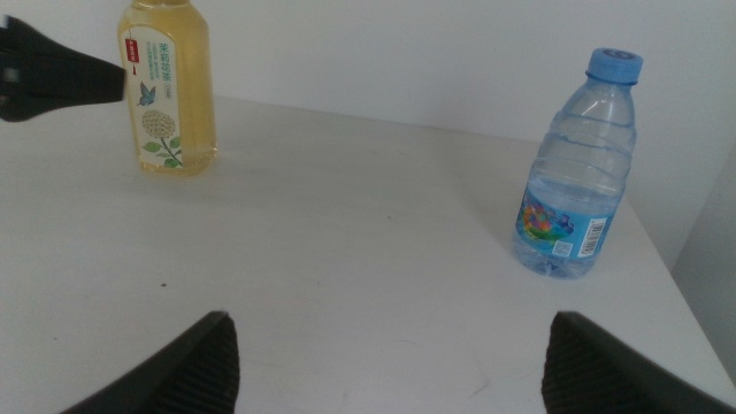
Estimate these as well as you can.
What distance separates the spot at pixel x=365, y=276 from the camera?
385 millimetres
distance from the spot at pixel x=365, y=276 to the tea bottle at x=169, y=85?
217 millimetres
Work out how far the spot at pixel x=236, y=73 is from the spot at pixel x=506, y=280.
416 millimetres
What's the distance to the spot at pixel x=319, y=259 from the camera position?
396 millimetres
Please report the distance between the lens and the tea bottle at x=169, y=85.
416 millimetres
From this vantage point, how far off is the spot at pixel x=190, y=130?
451 millimetres
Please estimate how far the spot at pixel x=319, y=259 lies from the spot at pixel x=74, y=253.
173 millimetres
